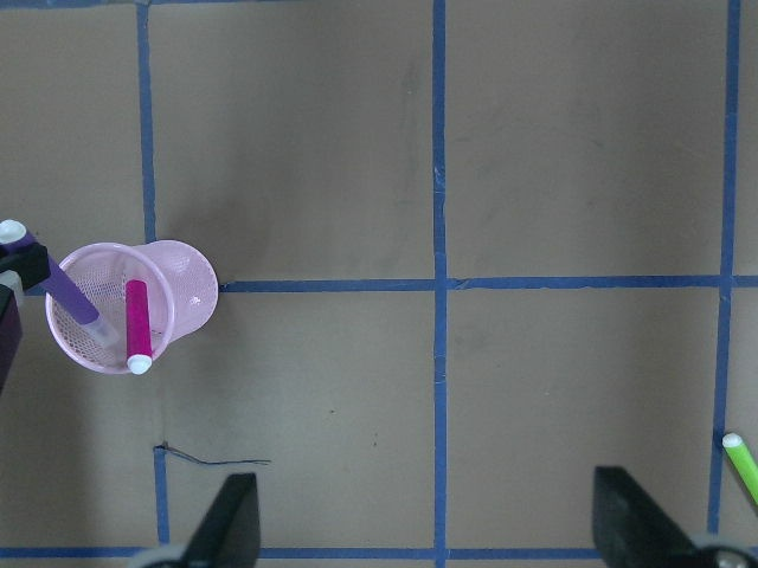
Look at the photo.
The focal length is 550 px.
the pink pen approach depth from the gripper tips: 23 cm.
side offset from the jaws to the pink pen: 18 cm left.
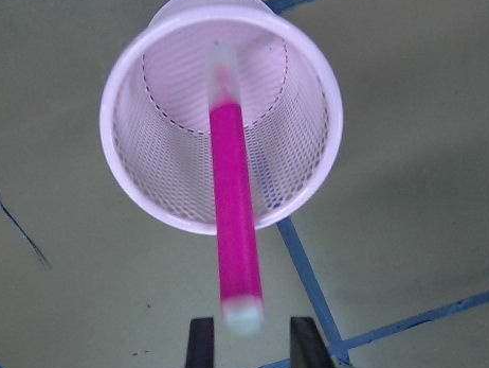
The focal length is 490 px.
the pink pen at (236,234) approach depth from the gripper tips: 2 cm.
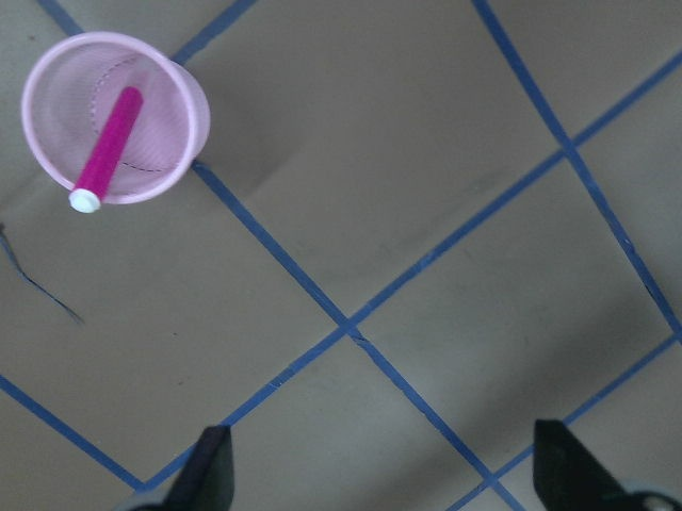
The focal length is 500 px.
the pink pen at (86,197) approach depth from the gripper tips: 11 cm.
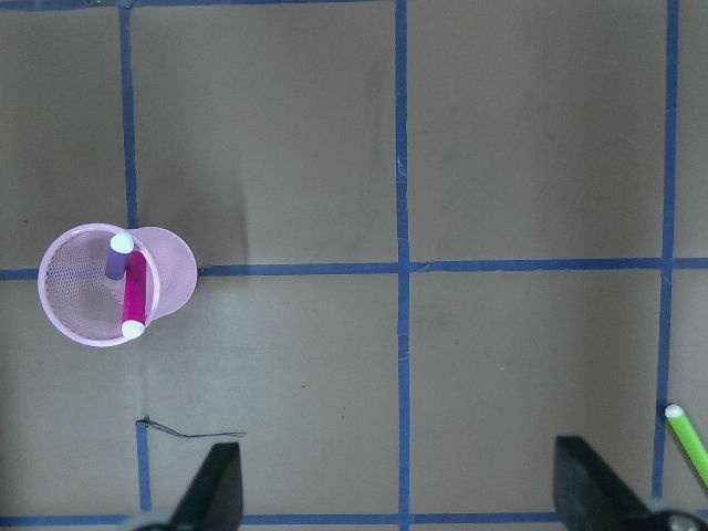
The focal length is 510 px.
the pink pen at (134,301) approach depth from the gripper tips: 22 cm.
